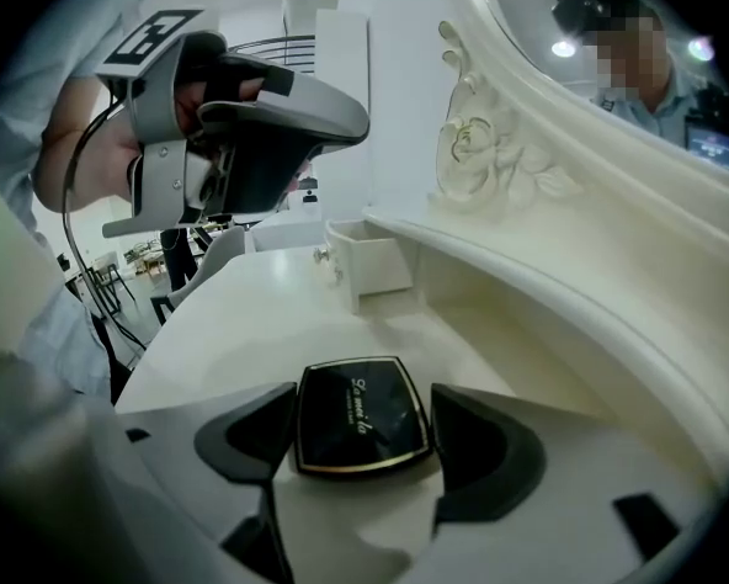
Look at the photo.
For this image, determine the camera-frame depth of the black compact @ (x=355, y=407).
roughly 9.4 centimeters
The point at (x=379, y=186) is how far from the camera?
roughly 67.4 centimeters
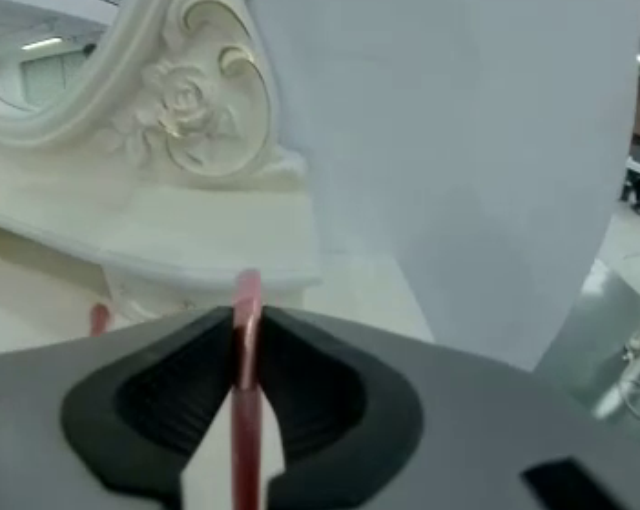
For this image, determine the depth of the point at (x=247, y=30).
roughly 17.8 centimeters
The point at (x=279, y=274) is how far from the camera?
roughly 17.2 centimeters
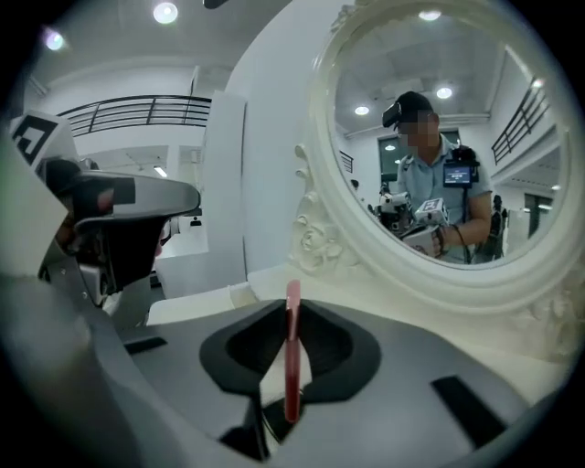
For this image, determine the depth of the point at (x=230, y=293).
roughly 27.8 centimeters
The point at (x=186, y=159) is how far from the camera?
roughly 215.0 centimeters
